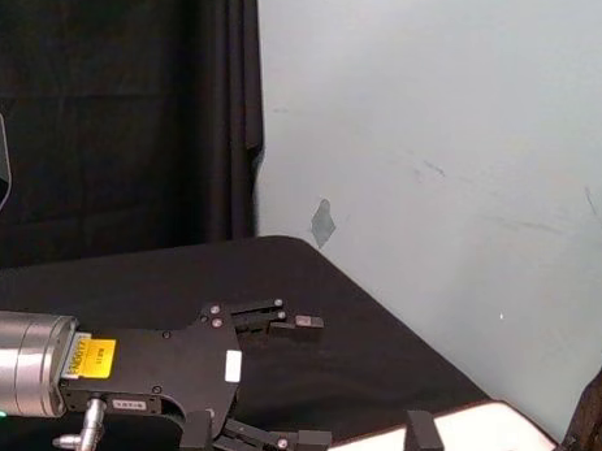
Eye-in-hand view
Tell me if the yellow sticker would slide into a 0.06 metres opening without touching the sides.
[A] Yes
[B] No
[A] Yes
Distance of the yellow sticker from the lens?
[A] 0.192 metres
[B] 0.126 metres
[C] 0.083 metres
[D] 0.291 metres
[D] 0.291 metres
